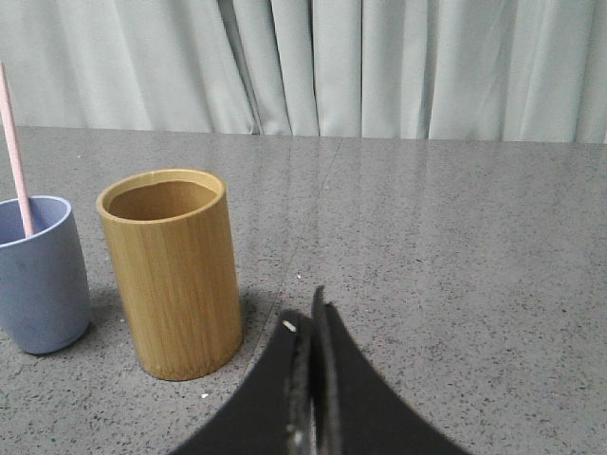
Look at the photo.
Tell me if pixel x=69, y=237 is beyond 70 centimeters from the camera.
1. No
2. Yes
1. No
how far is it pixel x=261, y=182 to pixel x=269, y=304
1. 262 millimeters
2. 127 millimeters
1. 262 millimeters
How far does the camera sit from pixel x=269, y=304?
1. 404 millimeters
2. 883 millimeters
1. 404 millimeters
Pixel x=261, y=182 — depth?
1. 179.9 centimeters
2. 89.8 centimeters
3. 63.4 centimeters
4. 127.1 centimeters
3. 63.4 centimeters
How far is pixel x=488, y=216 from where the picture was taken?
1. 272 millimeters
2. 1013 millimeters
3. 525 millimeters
3. 525 millimeters
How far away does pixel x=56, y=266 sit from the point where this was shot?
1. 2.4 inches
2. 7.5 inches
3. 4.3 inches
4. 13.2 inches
4. 13.2 inches
